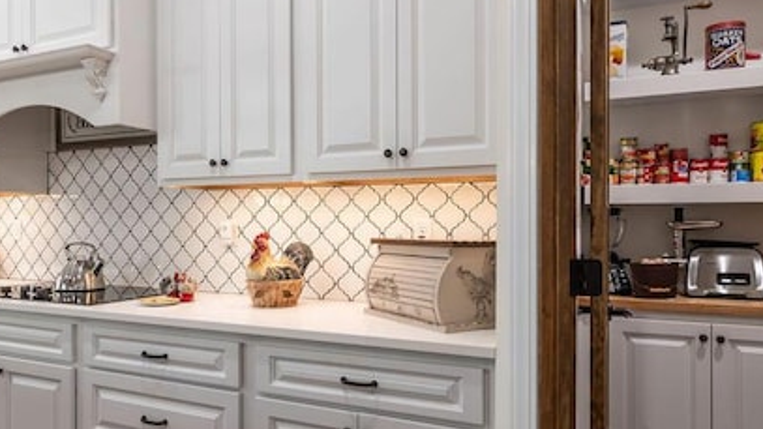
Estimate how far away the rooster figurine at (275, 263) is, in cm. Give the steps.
Opposite edges: (246, 274), (301, 274)
Actual span ≈ 21.3 cm
Span in pixels = 301 - 246 = 55 px
Focal length ≈ 660 px
Depth = focal length * actual span / span in pixels = 660 * 21.3 / 55 = 255.6 cm
